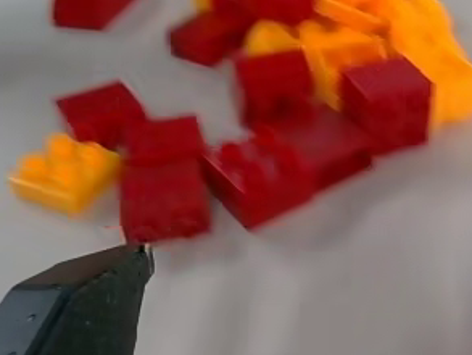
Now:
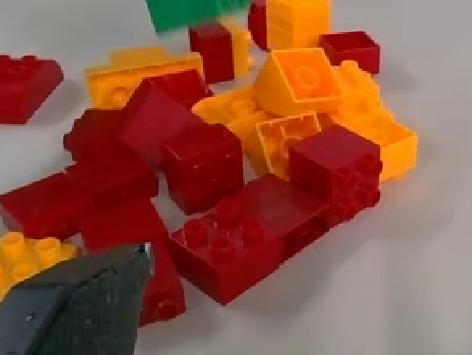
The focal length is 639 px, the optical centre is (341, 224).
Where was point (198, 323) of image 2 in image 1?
[224, 246]
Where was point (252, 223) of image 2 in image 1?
[288, 151]
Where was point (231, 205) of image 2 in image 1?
[270, 130]
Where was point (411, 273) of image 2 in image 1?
[451, 224]
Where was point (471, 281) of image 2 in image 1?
out of view
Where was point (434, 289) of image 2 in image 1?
[471, 244]
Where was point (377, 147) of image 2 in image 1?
[429, 84]
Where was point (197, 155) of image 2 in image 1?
[246, 75]
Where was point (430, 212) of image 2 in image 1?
out of view
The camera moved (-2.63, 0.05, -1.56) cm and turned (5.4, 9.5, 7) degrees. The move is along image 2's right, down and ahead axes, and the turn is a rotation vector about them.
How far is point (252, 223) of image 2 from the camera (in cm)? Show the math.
Match in image 1: (288, 151)
Lens distortion: small
Corrected for the turn = (288, 151) rotated by (-5.4, -9.5, -7) degrees = (175, 224)
Disparity in x = 175 - 252 = -77 px
Pixels from centre = 175 - 341 = -166 px
Depth = (focal length × move right - pixels from centre × move ahead) / disparity = (639 × (-2.63) - (-166) × (-1.56)) / (-77) = (-1680.57 - 258.96) / (-77) = -1939.53 / (-77) = 25.2 cm
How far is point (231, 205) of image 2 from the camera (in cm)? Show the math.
Match in image 1: (270, 130)
Lens distortion: small
Corrected for the turn = (270, 130) rotated by (-5.4, -9.5, -7) degrees = (153, 205)
Disparity in x = 153 - 231 = -78 px
Pixels from centre = 153 - 341 = -188 px
Depth = (focal length × move right - pixels from centre × move ahead) / disparity = (639 × (-2.63) - (-188) × (-1.56)) / (-78) = (-1680.57 - 293.28) / (-78) = -1973.85 / (-78) = 25.3 cm
